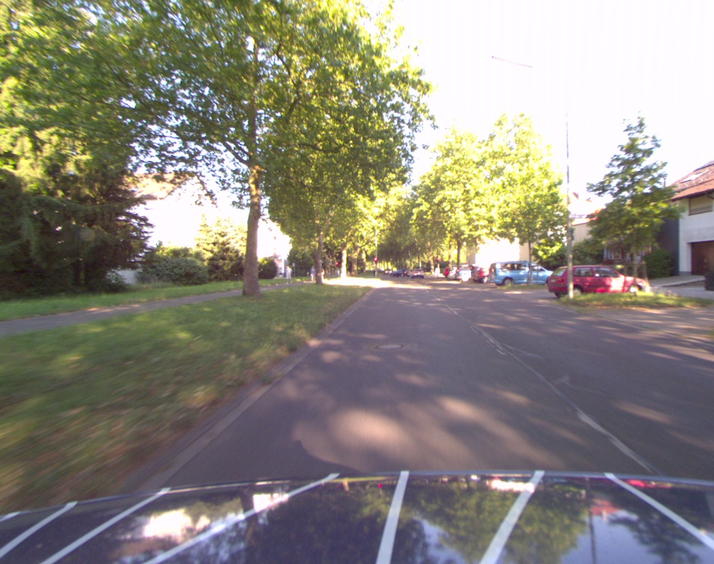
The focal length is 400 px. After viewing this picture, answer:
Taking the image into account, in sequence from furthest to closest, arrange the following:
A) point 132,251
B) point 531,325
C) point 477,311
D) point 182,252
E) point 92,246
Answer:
point 182,252 > point 132,251 > point 92,246 > point 477,311 > point 531,325

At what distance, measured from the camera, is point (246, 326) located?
10688 mm

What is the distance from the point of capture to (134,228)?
29.5m

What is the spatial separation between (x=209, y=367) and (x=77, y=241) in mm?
21278

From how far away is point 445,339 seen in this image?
895cm

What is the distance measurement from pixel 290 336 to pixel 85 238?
1827 centimetres

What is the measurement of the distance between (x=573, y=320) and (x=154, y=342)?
411 inches

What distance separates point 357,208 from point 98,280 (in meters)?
17.8

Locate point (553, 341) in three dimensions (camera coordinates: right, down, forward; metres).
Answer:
(4.28, 1.28, 8.11)

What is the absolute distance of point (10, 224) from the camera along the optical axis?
2249 centimetres

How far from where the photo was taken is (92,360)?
6927 millimetres

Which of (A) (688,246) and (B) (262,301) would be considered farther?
(A) (688,246)

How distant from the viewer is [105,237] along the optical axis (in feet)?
77.7

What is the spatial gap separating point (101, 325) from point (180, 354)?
570cm

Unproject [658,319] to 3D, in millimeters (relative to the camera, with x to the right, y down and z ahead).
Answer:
(8444, 1045, 10111)

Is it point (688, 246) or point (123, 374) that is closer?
point (123, 374)

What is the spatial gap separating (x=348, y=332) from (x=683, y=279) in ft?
76.4

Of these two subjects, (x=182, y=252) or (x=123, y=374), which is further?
(x=182, y=252)

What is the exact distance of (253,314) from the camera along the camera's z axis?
12.6m

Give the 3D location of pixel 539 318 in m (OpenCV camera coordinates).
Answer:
(5.62, 1.11, 11.49)

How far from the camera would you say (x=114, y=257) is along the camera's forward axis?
26.1 metres

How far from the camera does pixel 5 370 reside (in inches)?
253

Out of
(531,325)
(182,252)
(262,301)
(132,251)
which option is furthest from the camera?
(182,252)
